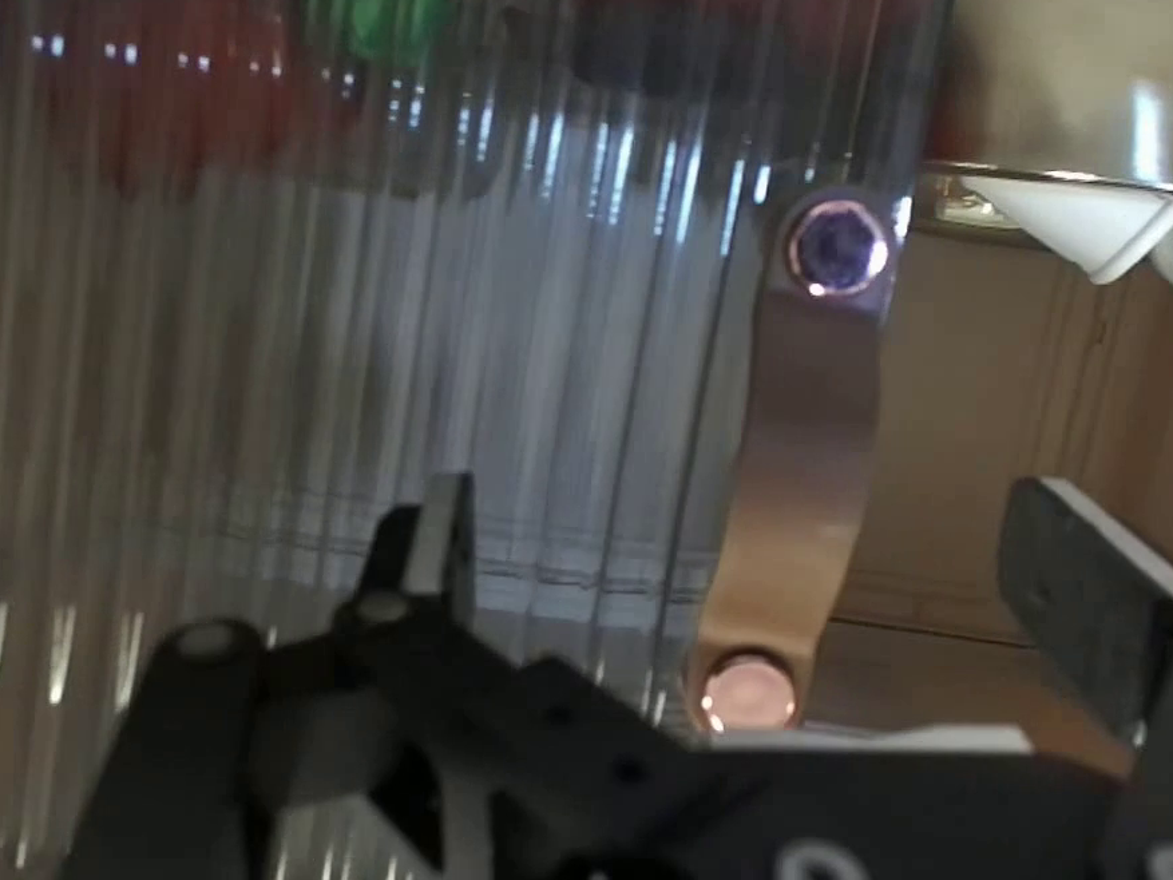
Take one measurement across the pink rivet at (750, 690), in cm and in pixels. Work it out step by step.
Actual size ≈ 1.5 cm
Endpoints: (703, 694), (795, 688)
Apparent size = √((795 - 703)² + (694 - 688)²) = 92 px
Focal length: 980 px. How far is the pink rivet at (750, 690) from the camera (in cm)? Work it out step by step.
Distance = focal length · actual size / apparent size = 980 · 1.5 / 92 = 16.0 cm
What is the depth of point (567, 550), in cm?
17.1
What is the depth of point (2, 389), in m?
0.167
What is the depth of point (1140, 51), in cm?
27.0
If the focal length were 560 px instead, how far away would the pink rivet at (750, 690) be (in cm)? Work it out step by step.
Distance = focal length · actual size / apparent size = 560 · 1.5 / 92 = 9.1 cm
